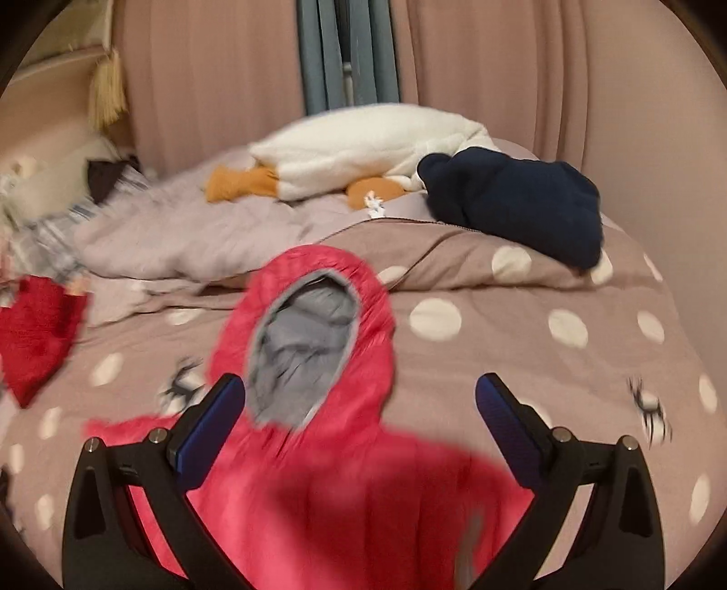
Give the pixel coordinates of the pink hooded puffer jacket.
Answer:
[318, 499]

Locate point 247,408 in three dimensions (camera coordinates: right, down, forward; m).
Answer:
(-0.111, 0.107, 0.238)

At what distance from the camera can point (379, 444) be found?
0.691 feet

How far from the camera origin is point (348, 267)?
0.297m

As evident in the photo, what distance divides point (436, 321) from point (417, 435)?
0.479 ft

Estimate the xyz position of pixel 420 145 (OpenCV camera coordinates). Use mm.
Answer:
(100, -267, 438)

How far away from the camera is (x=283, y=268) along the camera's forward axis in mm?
301

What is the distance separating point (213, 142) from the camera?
0.966 metres

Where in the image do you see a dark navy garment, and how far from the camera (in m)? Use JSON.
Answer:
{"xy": [514, 204], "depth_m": 0.330}

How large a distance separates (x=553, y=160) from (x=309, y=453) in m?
1.255

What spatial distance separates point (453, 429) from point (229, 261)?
1.151ft

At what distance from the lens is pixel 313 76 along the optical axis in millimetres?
768

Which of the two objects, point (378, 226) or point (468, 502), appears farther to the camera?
point (378, 226)

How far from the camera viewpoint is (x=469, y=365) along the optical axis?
0.279 meters

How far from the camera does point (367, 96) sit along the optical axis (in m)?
0.806

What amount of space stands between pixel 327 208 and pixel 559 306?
0.393 meters

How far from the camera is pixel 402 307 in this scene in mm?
351

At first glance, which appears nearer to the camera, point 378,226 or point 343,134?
point 378,226

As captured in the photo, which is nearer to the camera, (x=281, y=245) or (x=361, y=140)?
(x=281, y=245)
